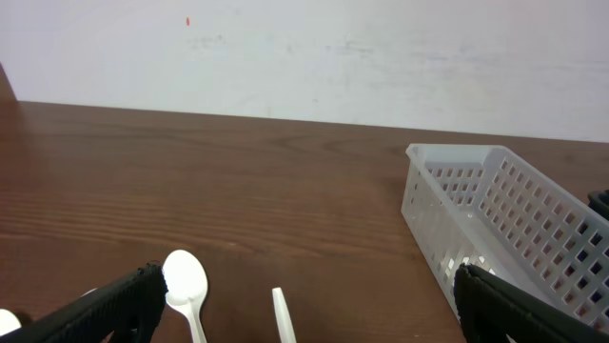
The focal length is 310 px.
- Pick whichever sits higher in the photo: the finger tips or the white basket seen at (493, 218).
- the white basket seen at (493, 218)
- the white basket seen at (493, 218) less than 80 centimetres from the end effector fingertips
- yes
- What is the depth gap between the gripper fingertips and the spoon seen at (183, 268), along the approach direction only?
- approximately 15 centimetres
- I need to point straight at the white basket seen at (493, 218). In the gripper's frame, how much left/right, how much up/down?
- right by 22 centimetres / down by 13 centimetres
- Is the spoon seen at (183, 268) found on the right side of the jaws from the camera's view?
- no
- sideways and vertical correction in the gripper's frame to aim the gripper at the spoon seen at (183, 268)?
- left by 12 centimetres / down by 14 centimetres
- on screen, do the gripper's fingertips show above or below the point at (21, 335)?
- above
